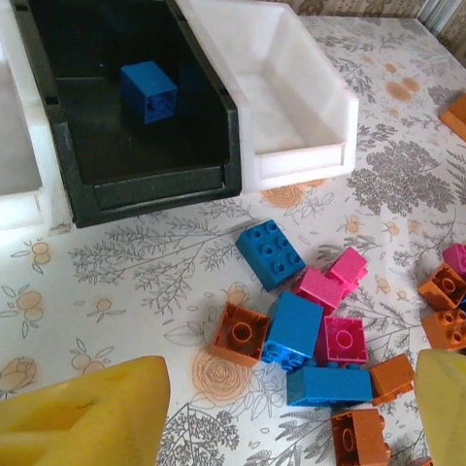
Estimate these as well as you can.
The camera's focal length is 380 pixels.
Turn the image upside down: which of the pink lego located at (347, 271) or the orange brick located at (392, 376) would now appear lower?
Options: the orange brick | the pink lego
the pink lego
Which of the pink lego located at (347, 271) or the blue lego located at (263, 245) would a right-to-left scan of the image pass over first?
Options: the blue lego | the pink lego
the pink lego
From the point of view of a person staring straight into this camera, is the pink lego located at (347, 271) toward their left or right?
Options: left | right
left
